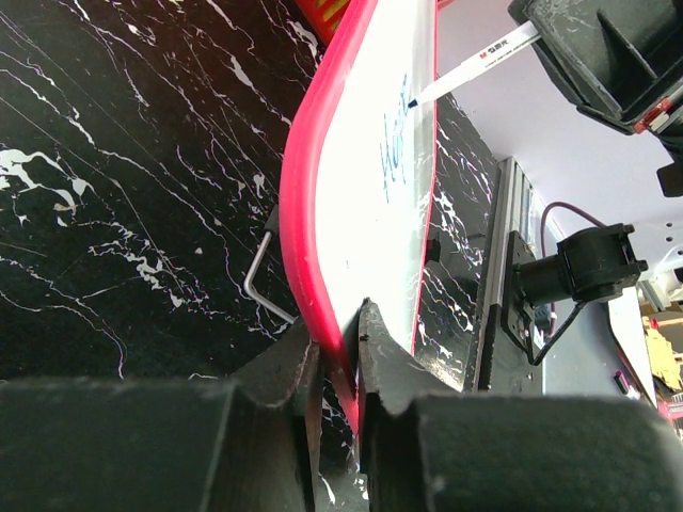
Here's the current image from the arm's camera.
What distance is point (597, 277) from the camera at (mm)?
499 millimeters
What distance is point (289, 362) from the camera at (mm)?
95 millimeters
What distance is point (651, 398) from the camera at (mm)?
891 millimeters
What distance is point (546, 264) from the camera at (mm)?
558 millimeters
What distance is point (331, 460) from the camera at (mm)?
281 millimeters
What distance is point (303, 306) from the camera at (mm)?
92 millimeters
